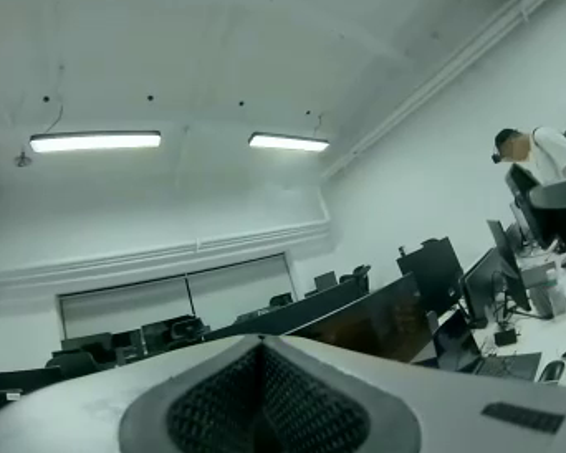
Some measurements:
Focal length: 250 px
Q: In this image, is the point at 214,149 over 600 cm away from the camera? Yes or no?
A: No.
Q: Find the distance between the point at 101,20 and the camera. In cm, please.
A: 135.1 cm.
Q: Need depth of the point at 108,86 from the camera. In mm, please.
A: 1935 mm.
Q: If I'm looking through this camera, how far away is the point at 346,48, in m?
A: 2.607 m.
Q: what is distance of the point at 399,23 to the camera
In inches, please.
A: 93.5 in.
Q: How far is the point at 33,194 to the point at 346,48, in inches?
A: 179.1 in.
